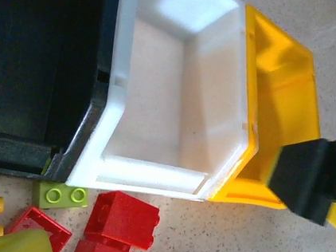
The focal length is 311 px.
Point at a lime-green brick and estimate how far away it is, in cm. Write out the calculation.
Pixel: (64, 194)
Opposite edges: (33, 195), (88, 195)
Size in the image = 88 - 33 = 55 px
True size ~ 3.5 cm
Distance from the camera = focal length * true size / size in the image = 311 * 3.5 / 55 = 19.8 cm
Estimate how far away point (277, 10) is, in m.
0.495
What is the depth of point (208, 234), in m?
0.304
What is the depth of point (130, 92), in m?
0.279
